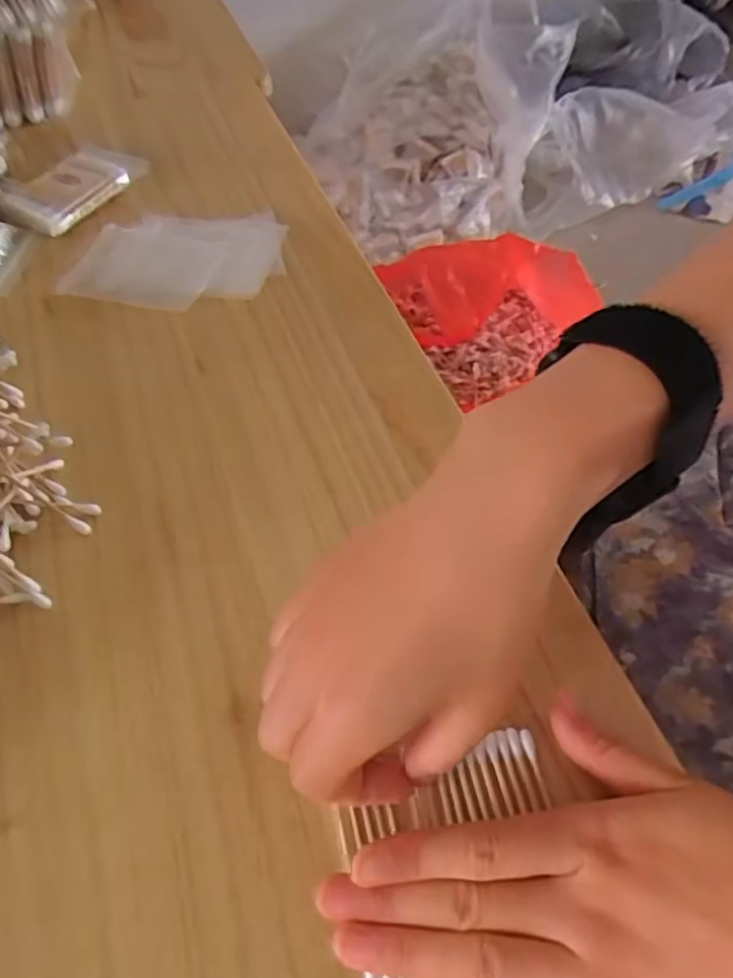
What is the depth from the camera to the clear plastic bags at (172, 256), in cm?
44.0
